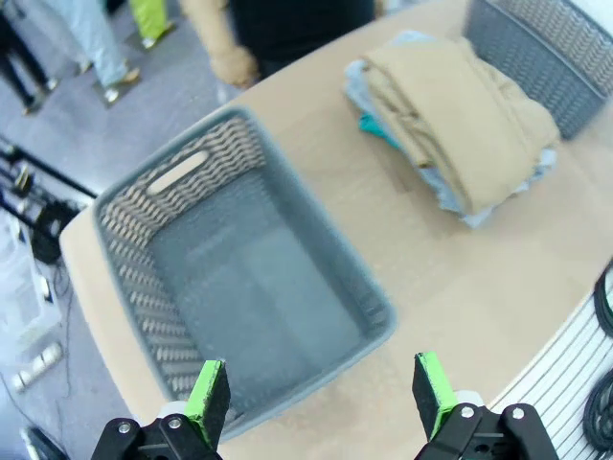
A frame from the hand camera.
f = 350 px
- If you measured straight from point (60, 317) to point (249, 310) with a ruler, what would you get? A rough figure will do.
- 1.51m.
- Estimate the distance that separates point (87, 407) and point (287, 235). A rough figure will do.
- 1.47m.
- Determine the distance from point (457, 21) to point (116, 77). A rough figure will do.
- 1.85m.
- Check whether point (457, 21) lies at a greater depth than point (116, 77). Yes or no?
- No.
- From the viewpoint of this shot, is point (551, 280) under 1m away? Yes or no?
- Yes.
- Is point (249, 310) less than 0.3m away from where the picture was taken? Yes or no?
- No.
